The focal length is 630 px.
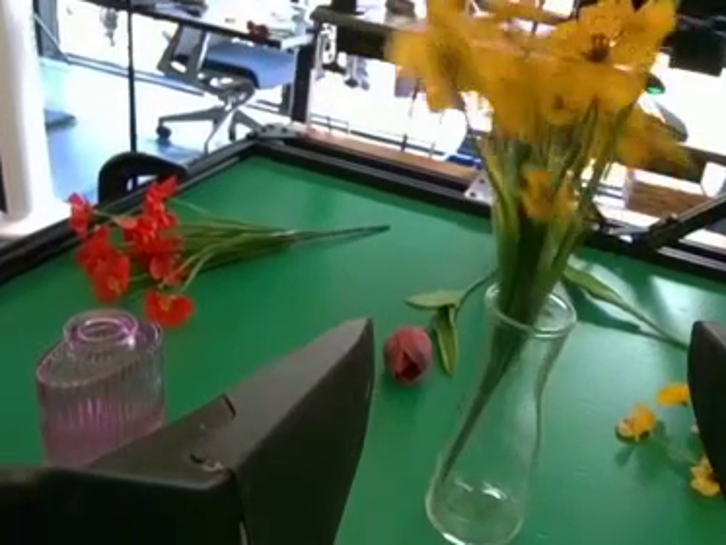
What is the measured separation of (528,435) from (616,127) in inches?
7.71

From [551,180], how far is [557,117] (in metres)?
0.027

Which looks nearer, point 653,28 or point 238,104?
point 653,28

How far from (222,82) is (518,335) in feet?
9.885

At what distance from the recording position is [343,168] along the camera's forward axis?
803 millimetres

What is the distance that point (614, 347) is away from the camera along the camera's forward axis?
1.780ft

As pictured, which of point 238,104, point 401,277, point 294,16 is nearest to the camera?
point 401,277

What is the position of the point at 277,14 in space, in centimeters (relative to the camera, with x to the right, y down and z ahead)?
(-29.5, -91.3, 226.2)

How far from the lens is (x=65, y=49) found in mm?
3743

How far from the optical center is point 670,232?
691 millimetres

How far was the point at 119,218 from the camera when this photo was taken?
57.0 centimetres

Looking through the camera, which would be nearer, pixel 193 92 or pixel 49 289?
pixel 49 289

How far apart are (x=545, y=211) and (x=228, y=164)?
23.74 inches

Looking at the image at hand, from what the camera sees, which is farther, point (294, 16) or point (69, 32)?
point (69, 32)

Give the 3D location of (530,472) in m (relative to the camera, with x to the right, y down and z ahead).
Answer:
(0.097, 0.115, 0.356)

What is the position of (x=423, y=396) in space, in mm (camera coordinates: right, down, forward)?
(45, 89, 459)

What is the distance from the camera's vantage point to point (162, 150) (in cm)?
304.9

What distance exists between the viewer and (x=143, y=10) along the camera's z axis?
6.798 feet

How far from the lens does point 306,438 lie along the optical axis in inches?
3.12

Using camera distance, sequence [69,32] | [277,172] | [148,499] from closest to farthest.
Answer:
[148,499] < [277,172] < [69,32]

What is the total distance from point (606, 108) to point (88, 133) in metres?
3.297

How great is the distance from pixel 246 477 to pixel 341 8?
115.9 cm

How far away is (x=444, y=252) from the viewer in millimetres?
663
